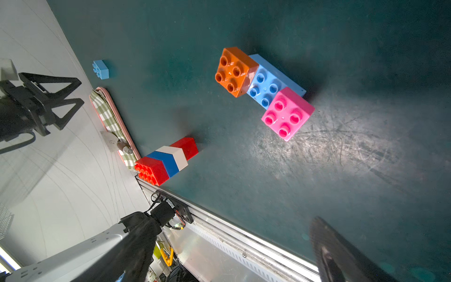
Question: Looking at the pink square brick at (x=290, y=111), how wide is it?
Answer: My estimate is 3.1 centimetres.

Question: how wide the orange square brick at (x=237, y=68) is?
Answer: roughly 3.5 centimetres

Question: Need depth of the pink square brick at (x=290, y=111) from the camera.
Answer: It's about 13.4 centimetres away.

